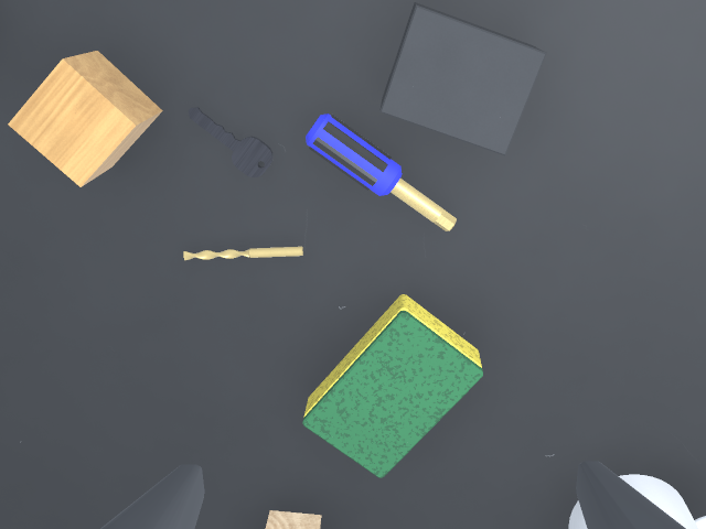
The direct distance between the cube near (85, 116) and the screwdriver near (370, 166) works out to 144 millimeters.
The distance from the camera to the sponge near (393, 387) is 445 millimeters.
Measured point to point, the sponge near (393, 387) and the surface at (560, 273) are 119 millimeters apart.
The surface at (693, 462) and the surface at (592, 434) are 70 millimeters apart.
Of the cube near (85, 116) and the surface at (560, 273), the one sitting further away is the surface at (560, 273).
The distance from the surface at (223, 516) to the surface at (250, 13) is 325 millimeters.
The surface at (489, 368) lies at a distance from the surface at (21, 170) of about 297 millimeters.
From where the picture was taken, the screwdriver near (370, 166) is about 409 millimeters away.
